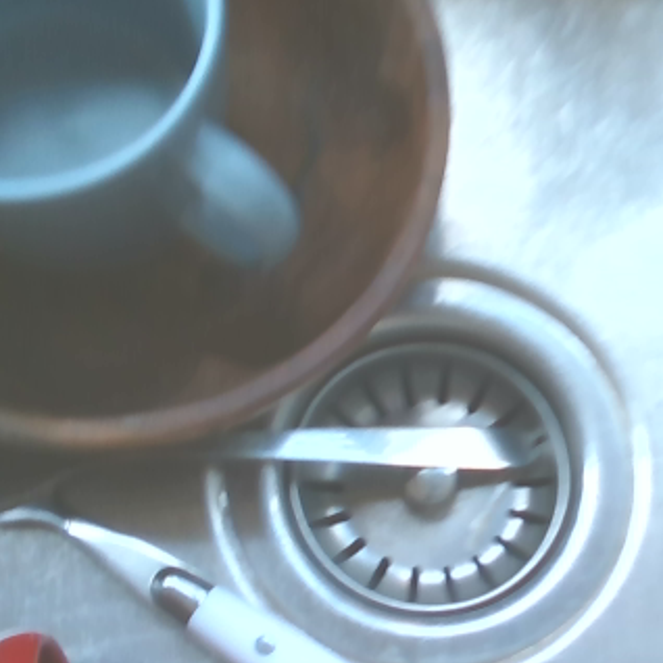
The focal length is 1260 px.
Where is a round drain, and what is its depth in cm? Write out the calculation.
Location: (430, 541)
Edges: (399, 609), (463, 347)
Size in pixels = √((463 − 399)² + (609 − 347)²) = 270 px
True size ≈ 7.6 cm
Depth = focal length × true size / size in pixels = 1260 × 7.6 / 270 = 35.5 cm
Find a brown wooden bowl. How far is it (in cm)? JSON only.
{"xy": [169, 349], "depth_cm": 33.0}
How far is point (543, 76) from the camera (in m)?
0.369
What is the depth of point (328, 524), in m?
0.348
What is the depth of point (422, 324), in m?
0.356
